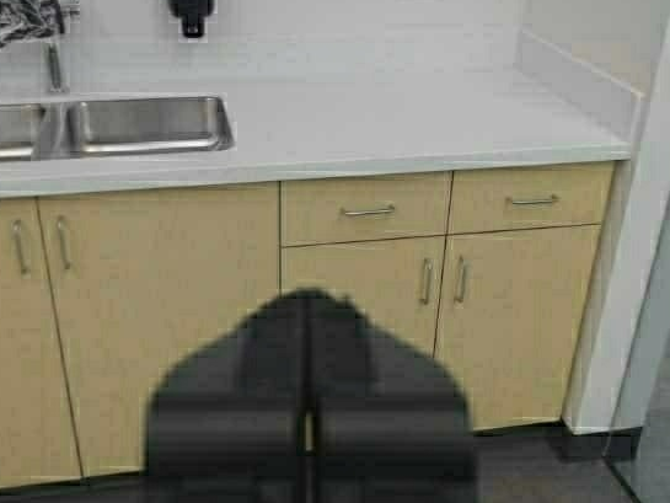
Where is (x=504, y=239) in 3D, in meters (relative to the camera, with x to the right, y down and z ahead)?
(0.336, -0.024, 1.628)

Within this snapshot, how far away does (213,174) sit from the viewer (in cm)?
142.7

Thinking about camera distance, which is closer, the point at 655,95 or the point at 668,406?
the point at 655,95

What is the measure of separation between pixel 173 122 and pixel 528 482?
113.7 centimetres

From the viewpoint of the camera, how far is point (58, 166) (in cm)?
141.1

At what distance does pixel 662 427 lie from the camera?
202.9 cm

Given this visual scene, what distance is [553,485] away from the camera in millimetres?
1840

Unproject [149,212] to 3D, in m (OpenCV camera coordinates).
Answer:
(-0.332, -0.071, 1.455)

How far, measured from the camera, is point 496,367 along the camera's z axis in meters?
1.785

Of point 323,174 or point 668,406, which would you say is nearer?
point 323,174

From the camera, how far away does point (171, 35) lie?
1.838m

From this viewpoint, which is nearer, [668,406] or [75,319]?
[75,319]

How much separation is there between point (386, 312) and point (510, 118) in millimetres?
469

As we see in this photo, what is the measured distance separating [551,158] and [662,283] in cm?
39.1

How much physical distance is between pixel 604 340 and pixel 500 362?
22.1 cm

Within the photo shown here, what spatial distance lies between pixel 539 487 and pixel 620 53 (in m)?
0.949

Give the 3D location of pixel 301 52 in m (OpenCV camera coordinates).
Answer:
(-0.078, -0.463, 1.913)

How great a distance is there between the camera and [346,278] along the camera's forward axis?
1596 mm

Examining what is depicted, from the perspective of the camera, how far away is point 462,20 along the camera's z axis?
1.957 meters

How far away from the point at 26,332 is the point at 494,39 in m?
1.263

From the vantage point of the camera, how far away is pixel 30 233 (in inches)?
56.34
